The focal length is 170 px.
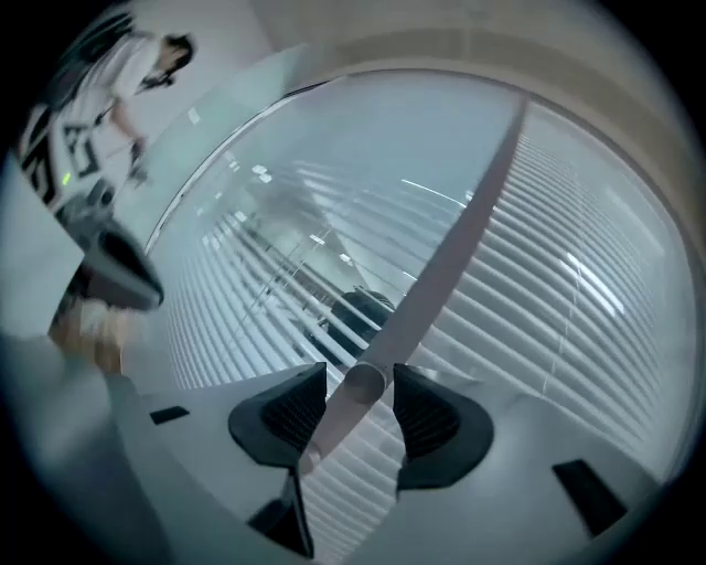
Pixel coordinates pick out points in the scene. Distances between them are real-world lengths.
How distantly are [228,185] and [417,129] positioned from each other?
535mm

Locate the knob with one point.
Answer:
(362, 385)

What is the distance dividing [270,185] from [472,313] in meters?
0.415

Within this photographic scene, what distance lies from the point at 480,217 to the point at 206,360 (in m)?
0.429

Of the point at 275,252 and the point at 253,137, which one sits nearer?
the point at 275,252

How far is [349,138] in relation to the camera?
0.988 feet

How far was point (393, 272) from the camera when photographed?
17.1cm

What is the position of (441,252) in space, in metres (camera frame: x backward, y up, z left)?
(-0.147, 0.027, -0.083)

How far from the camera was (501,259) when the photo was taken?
136 millimetres

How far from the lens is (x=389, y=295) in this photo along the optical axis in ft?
0.532

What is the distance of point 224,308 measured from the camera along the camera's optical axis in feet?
0.749

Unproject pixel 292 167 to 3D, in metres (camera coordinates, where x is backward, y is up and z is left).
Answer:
(-0.316, 0.251, 0.135)

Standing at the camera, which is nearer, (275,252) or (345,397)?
(345,397)

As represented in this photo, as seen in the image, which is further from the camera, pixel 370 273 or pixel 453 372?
pixel 370 273

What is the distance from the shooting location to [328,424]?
11.9cm

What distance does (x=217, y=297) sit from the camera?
242mm

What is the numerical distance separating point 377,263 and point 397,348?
0.091m

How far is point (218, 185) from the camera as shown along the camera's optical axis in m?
0.440
